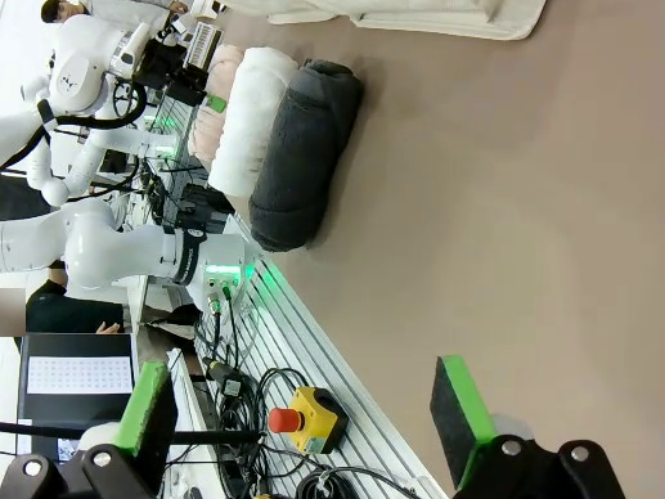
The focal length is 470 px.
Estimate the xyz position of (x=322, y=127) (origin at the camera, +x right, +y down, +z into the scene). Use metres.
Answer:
(-0.010, -0.122, 0.461)

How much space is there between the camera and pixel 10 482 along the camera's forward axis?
0.083 meters

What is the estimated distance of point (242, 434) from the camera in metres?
0.760

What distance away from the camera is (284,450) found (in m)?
0.761

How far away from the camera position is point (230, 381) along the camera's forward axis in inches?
37.52

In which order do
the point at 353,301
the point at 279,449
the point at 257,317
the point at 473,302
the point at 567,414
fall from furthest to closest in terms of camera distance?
1. the point at 257,317
2. the point at 279,449
3. the point at 353,301
4. the point at 473,302
5. the point at 567,414

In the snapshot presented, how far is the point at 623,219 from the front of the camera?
0.235 meters

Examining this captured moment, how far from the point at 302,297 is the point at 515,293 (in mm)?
280

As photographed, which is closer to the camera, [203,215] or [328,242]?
[328,242]

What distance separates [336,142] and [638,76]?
0.312 m

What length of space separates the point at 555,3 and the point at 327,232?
0.323 metres

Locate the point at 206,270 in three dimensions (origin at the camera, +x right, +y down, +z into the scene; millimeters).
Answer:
(-274, 46, 995)

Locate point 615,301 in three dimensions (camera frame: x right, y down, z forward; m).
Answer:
(0.161, 0.029, 0.232)

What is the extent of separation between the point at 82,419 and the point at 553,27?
126.6 centimetres

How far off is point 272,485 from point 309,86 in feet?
2.357

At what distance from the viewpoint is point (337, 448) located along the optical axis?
2.194 ft

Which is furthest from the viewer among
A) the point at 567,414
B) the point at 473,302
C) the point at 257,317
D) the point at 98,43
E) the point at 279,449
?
the point at 257,317

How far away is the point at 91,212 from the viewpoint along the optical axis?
89.2 cm

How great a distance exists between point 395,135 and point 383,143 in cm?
1.7

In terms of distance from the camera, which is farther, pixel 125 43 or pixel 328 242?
pixel 125 43

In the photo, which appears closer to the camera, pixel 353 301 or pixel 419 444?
pixel 419 444

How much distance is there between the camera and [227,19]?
1643mm

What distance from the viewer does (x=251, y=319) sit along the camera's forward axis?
38.21 inches
